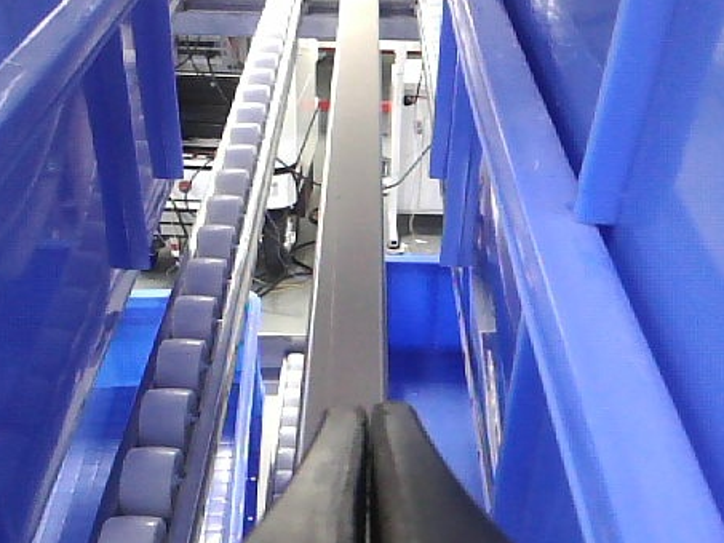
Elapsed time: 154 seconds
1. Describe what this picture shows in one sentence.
Dark gripper fingers point into a rack with a roller track, a long grey rail and blue plastic bins, with white equipment and cables behind.
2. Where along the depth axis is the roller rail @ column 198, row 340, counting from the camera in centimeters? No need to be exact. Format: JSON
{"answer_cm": 39}
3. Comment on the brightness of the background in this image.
The background is brightly lit and looks washed out in places.
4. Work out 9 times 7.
It is 63.
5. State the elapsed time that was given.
The elapsed time is 154 seconds.
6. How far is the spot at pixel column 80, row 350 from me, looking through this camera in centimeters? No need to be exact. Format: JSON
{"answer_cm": 39}
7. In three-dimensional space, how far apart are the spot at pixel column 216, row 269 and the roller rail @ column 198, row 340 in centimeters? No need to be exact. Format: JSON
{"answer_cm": 5}
